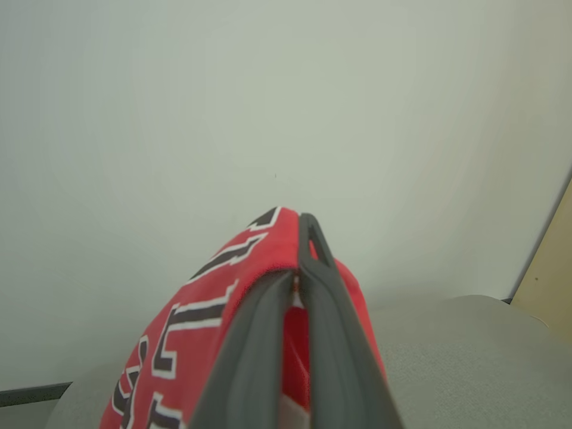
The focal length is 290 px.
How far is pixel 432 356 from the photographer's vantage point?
55.7 cm

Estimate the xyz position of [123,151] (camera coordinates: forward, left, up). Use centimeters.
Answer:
(55.8, 30.6, 12.0)

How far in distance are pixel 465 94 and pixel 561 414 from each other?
69.4cm

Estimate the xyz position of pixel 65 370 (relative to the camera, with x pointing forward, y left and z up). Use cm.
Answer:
(63.9, 51.2, -36.2)

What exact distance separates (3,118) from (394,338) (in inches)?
32.39

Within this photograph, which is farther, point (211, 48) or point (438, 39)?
point (438, 39)

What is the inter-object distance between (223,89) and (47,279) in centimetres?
52.1

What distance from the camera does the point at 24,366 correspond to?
1.977 feet

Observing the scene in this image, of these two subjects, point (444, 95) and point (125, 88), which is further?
point (444, 95)

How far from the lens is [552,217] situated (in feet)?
3.216

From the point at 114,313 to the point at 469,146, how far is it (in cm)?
98.1

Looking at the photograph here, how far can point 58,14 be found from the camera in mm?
459

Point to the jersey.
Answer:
(198,322)

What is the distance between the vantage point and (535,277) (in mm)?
957

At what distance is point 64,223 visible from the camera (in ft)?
1.842

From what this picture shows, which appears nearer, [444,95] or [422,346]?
[422,346]

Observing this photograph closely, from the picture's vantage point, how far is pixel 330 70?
62.3 centimetres

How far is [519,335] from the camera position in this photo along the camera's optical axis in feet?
2.147
